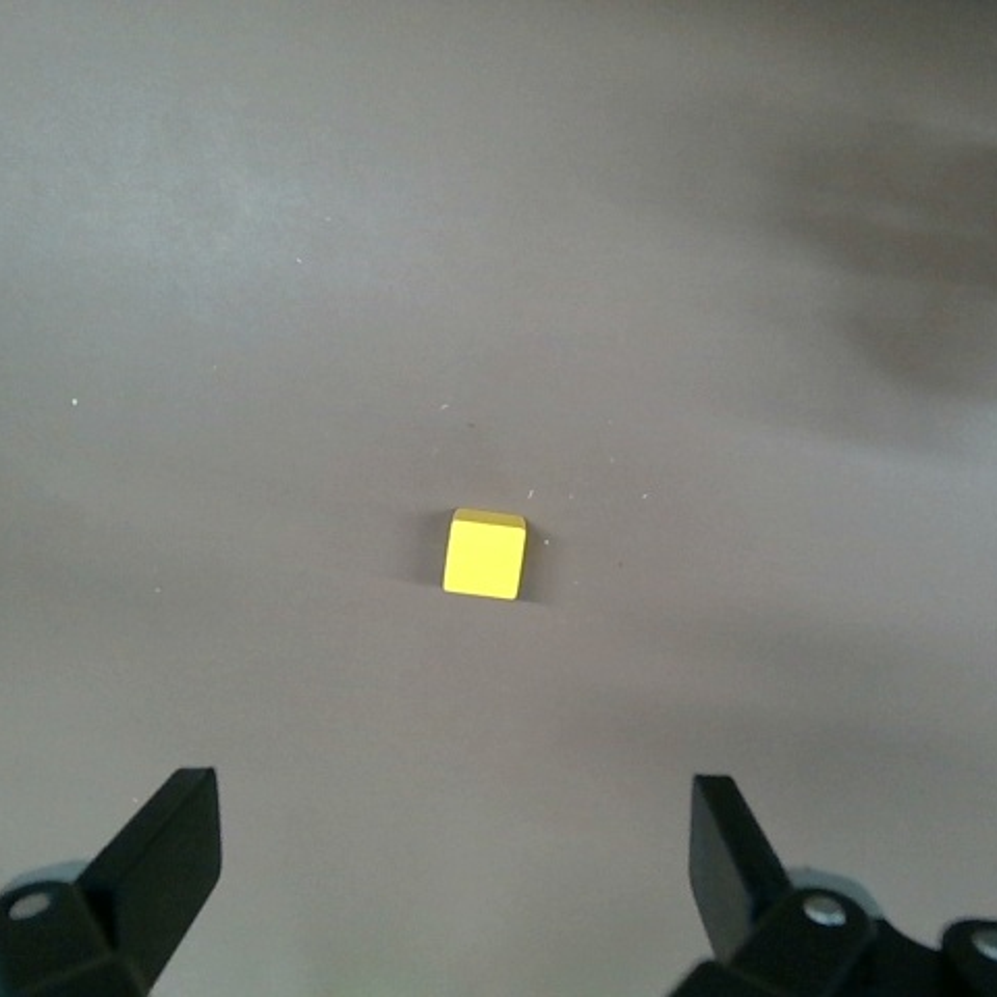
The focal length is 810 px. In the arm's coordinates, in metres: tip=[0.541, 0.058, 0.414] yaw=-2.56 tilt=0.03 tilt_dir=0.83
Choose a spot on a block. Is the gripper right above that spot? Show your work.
Block: at (484, 549)
Spot straight below the gripper: (510, 519)
Gap right in the picture ≈ -0.017 m
Gap up in the picture ≈ -0.018 m
Picture right, in the arm's axes = (cos(yaw), sin(yaw)) = (cos(-2.56), sin(-2.56)) = (-0.836, -0.549)
Picture up, in the arm's axes = (-sin(yaw), cos(yaw)) = (0.549, -0.836)
Move = gap right * picture right + gap up * picture up = -0.017 * (-0.836, -0.549) + (-0.018) * (0.549, -0.836) = (0.004, 0.024) m
New position = tip + move = (0.541, 0.058) + (0.004, 0.024) = (0.545, 0.082) m
Length of the move = sqrt(0.004^2 + 0.024^2) = 0.024 m
Lined up (within 0.02 m)? 0.024 >= 0.02, so no
